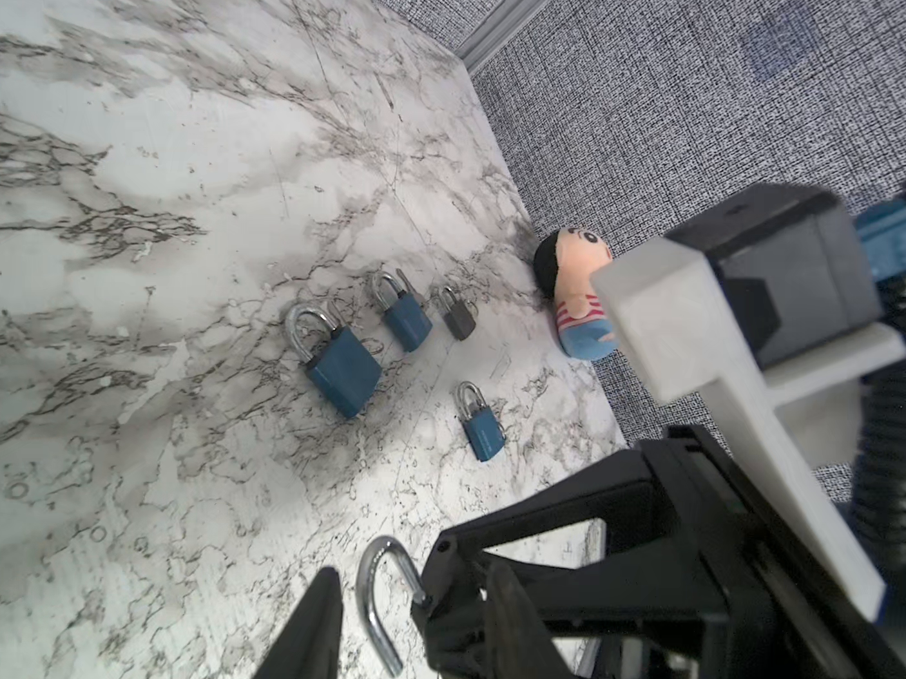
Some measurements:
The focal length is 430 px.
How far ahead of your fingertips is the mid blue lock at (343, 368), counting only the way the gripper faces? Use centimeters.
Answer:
17.4 centimeters more.
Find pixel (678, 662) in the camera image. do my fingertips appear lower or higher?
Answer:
In the camera image, the fingertips appear higher than pixel (678, 662).
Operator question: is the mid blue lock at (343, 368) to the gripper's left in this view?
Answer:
Yes.
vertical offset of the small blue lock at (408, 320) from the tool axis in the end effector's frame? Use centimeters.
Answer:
It's 5.1 centimeters down in the gripper's frame.
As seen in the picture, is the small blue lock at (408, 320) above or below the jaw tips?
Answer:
In the picture, the small blue lock at (408, 320) is above the jaw tips.
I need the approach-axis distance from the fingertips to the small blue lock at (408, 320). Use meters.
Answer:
0.250 meters or so.
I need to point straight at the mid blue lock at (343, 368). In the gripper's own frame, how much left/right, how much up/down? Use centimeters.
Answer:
It's 4.0 centimeters left and 4.8 centimeters down.
